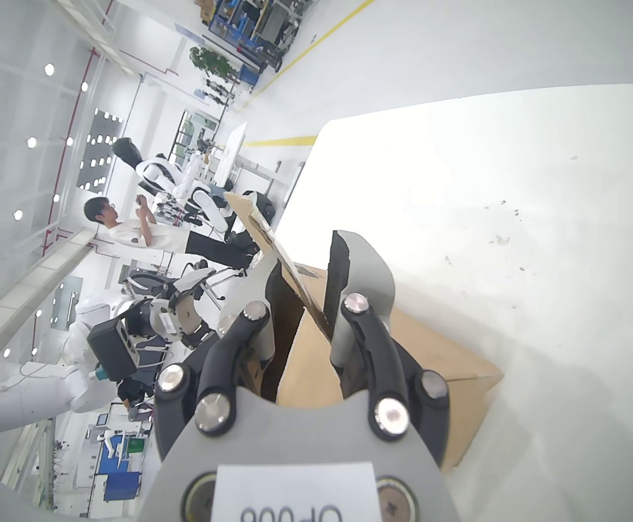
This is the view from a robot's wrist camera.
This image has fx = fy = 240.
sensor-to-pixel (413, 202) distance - 0.4m
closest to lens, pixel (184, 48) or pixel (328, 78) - Pixel (328, 78)
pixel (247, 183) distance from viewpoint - 3.8m
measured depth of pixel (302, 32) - 3.8m
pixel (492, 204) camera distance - 0.3m
